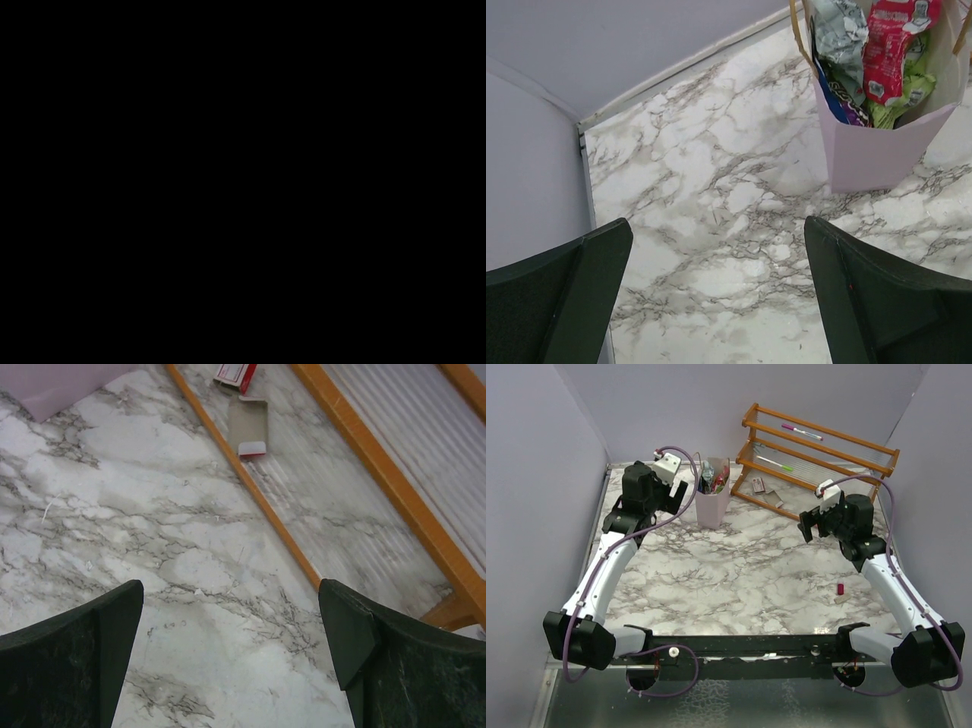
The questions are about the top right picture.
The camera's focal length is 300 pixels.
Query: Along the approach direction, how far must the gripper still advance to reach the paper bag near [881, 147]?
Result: 9 centimeters.
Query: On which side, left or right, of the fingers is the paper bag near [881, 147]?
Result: Right.
